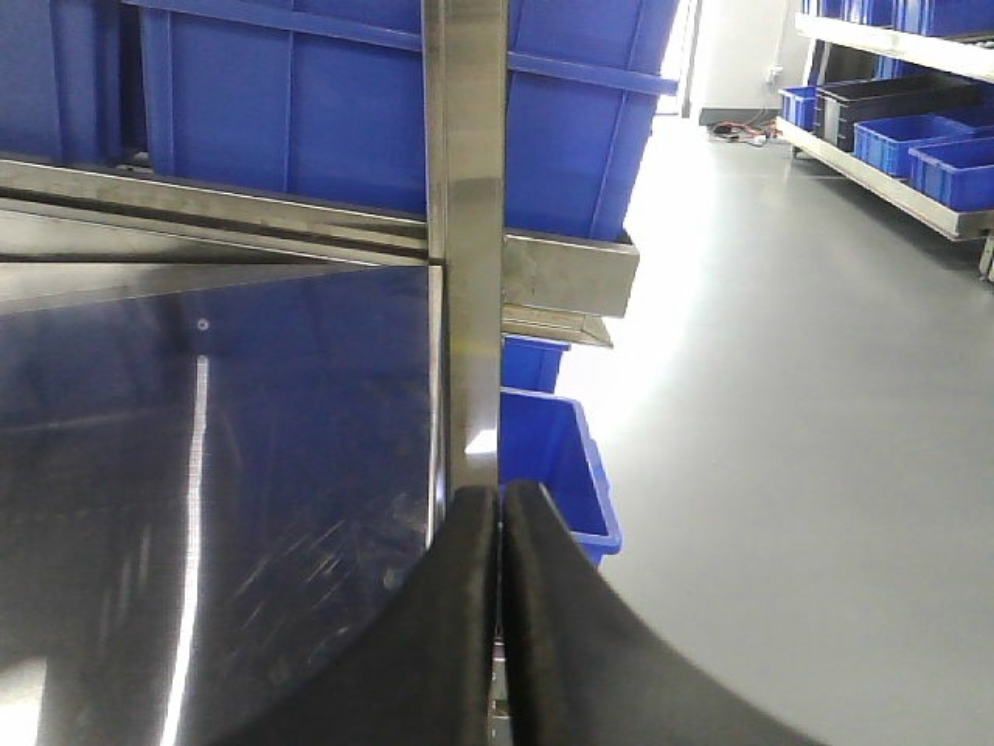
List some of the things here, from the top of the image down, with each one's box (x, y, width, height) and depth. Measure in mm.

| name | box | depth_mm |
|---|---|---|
| blue plastic bin | [0, 0, 120, 163] | 658 |
| blue plastic bin | [130, 0, 546, 239] | 675 |
| metal shelving rack | [0, 0, 638, 508] | 649 |
| blue plastic bin | [854, 115, 121, 64] | 3275 |
| blue plastic bin | [910, 138, 84, 73] | 2780 |
| blue plastic bin | [499, 389, 124, 177] | 1267 |

